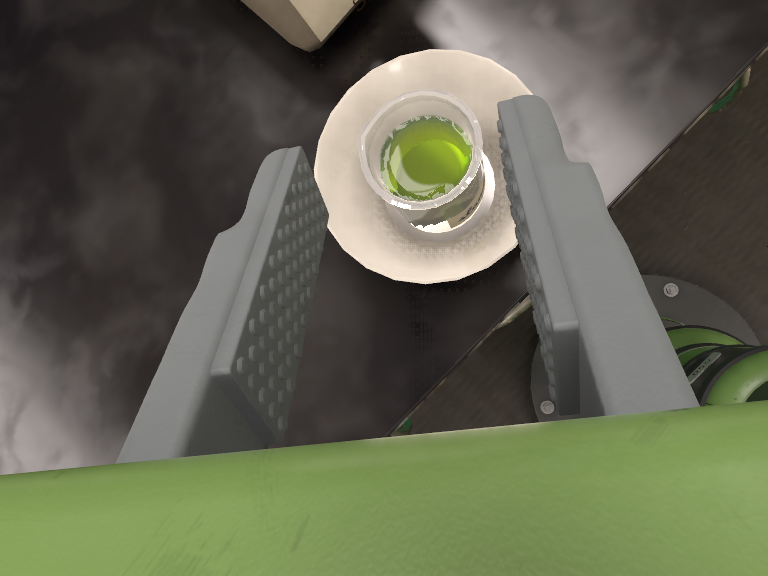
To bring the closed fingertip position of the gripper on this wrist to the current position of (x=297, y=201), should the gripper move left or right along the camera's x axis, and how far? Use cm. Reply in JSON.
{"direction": "left", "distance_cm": 2.6}

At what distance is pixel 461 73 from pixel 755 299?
41.89 inches

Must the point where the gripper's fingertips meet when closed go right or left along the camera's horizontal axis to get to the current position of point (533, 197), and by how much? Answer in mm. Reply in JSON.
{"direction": "right", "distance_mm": 20}

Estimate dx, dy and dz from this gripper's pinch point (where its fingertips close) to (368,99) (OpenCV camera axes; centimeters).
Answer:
(-1.2, -3.2, 5.8)

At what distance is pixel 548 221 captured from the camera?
8.7 centimetres

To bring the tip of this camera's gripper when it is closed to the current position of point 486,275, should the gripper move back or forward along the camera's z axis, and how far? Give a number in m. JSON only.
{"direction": "forward", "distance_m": 0.068}

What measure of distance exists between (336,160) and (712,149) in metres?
1.104

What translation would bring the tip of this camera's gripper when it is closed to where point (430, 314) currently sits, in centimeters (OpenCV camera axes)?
(1.3, 4.9, 7.1)

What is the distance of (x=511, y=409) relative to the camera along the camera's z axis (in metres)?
1.088

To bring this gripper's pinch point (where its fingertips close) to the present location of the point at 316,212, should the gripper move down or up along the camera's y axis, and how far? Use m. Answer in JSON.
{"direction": "down", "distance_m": 0.019}

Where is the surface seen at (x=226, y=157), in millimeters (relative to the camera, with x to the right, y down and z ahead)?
(-71, -59, 240)

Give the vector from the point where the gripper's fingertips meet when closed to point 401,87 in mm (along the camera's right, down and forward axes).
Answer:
(1, -37, 58)

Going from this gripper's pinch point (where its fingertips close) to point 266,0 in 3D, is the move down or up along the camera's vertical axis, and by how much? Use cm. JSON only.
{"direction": "up", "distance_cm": 6.9}

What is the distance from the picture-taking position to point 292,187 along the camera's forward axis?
0.120m

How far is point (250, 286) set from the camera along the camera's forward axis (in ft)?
0.311

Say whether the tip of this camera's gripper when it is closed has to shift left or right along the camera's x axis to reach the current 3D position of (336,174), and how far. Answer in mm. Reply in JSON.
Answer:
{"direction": "left", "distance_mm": 24}

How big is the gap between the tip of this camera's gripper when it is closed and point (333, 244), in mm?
90

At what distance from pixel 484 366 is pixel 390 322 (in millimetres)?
928

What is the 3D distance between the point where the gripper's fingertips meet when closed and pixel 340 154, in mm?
66

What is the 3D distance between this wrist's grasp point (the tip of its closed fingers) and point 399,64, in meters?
0.067
